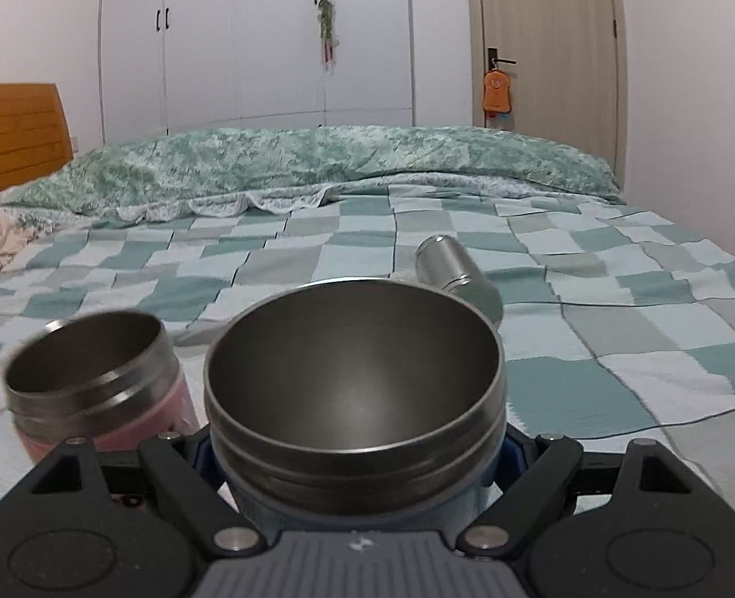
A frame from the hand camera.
1. the depth at point <174, 107>, in feet? Answer in JSON.
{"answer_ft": 6.3}
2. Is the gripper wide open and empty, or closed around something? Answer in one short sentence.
The gripper is closed around a metal cup.
3. Need the camera-distance difference: point <587, 129> minus point <549, 266>. In feet, please. Answer in JSON.
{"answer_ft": 4.6}
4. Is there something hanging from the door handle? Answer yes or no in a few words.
Yes, an orange pouch.
5. Which is farther away in this picture, point <233, 45> or point <108, 563>? Answer in JSON.
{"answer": "point <233, 45>"}
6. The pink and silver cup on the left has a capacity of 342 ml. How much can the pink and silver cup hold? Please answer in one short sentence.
The pink and silver cup can hold 342 ml.
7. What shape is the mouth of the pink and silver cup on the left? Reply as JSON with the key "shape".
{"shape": "round"}
8. Would the light blue cup located at <356, 384> be more than 1 ft from the camera in this shot? Answer in JSON.
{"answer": false}
